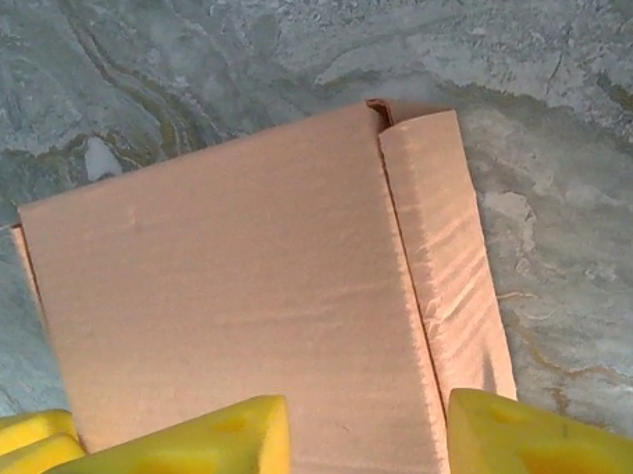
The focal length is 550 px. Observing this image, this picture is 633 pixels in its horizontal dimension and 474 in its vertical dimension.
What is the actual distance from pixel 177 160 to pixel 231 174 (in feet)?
0.064

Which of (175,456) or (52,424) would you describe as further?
(52,424)

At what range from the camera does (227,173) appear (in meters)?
0.139

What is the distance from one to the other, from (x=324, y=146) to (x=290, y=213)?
19mm

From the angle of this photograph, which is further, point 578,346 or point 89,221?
point 89,221

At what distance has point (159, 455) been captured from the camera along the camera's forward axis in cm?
7.5

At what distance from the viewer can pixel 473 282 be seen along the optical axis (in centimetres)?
13.9

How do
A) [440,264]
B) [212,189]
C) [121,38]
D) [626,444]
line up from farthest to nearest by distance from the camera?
1. [121,38]
2. [212,189]
3. [440,264]
4. [626,444]

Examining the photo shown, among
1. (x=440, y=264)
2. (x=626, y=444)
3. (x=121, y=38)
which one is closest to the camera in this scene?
(x=626, y=444)

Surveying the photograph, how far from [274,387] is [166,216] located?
0.181 ft

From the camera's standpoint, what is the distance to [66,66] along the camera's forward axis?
0.740 feet

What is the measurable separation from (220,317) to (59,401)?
0.616 feet

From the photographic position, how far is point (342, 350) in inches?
5.13

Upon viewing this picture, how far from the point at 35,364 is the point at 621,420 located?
0.276 metres

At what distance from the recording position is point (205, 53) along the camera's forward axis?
0.187 metres

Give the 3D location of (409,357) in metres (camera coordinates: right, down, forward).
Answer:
(0.021, 0.027, 0.120)

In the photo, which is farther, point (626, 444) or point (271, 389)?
point (271, 389)

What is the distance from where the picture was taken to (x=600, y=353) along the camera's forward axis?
0.142 metres

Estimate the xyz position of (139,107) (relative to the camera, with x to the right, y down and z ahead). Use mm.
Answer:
(-67, -49, 210)

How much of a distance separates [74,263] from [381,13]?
124 mm

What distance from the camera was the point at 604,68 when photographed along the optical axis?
12.4 cm

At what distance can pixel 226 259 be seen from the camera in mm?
145

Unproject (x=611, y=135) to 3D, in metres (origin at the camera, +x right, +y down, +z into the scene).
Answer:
(0.073, -0.025, 0.127)
